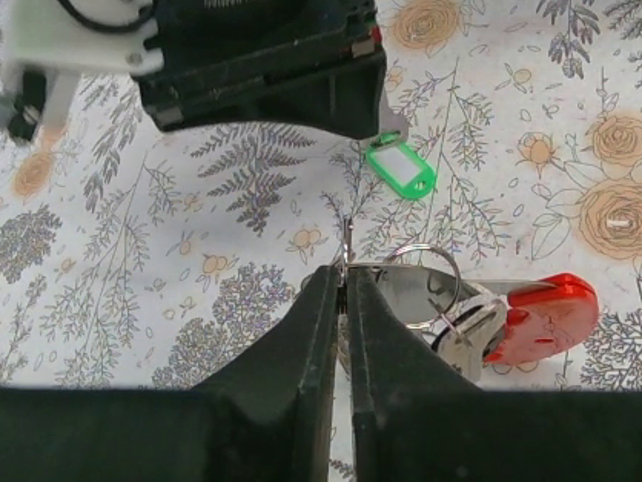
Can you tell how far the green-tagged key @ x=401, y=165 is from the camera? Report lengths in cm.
32.3

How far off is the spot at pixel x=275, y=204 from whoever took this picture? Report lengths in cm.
35.1

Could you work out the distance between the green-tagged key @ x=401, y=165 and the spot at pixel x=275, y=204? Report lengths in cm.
7.8

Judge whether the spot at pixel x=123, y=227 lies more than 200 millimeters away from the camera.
Yep

